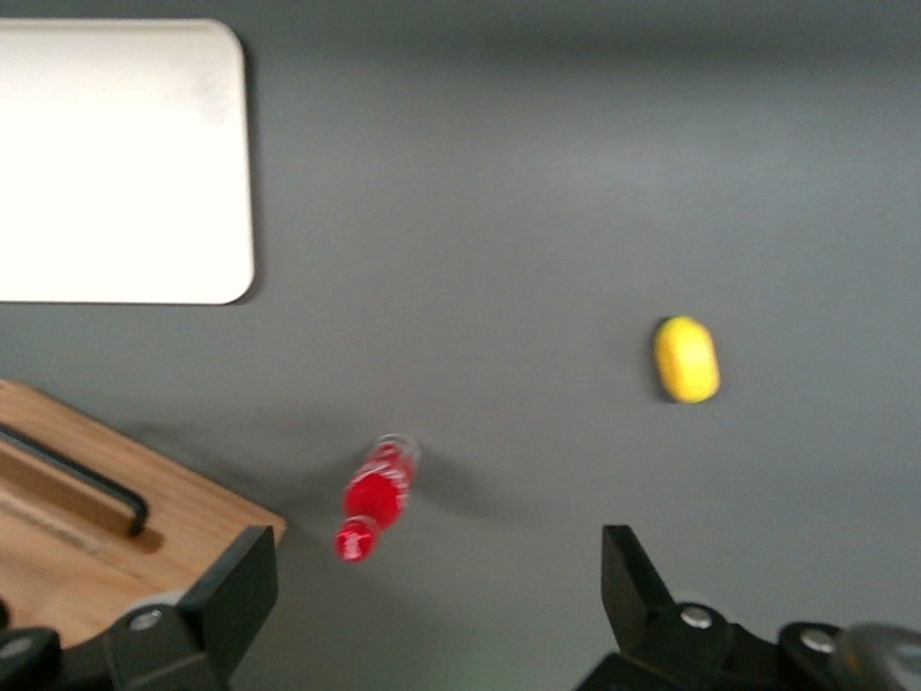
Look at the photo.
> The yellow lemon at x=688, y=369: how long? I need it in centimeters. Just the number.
8.3
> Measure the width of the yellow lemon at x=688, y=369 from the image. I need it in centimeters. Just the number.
5.7
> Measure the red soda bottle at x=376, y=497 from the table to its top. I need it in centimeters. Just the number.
18.7
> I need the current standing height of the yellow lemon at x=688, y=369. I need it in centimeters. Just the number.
5.4
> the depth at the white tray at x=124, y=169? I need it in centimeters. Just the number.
54.9
